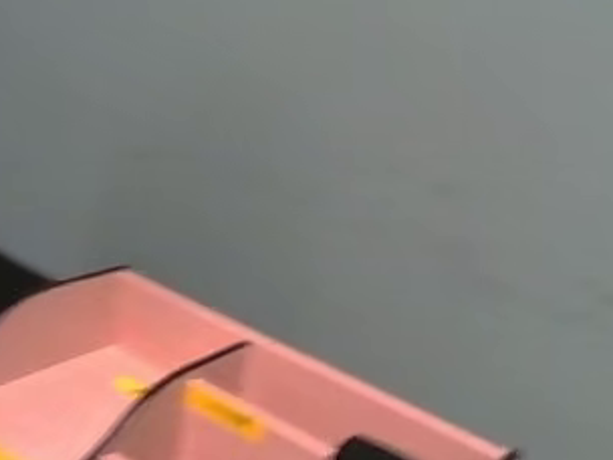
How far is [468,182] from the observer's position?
553mm

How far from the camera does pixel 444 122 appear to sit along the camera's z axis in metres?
0.555

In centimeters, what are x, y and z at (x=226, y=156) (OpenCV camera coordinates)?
(-6.7, -6.1, 66.7)

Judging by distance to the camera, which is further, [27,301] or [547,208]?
[547,208]

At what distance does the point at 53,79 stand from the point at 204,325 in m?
0.397

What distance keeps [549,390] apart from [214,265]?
29.9 cm

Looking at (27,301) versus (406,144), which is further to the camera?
(406,144)

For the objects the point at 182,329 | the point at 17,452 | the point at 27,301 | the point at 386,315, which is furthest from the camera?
the point at 386,315

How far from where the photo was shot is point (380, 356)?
61.5 centimetres

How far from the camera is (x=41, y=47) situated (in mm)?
773

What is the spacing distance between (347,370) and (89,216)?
30.8cm

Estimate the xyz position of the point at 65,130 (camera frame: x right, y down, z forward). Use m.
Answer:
(-0.234, -0.097, 0.772)

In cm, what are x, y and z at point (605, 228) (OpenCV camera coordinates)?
(19.1, -0.1, 50.7)

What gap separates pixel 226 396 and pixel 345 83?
27.2cm

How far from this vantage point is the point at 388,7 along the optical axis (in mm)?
565

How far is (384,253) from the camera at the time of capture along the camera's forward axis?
23.56 inches

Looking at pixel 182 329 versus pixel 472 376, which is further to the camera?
pixel 472 376

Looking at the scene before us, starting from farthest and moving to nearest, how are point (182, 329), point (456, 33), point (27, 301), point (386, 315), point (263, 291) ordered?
1. point (263, 291)
2. point (386, 315)
3. point (456, 33)
4. point (182, 329)
5. point (27, 301)

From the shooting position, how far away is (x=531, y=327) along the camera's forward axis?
0.544m

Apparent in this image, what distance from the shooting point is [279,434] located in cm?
39.8

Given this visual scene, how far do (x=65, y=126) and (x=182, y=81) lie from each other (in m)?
0.159

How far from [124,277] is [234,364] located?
4.26 inches

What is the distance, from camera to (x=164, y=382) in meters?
0.410
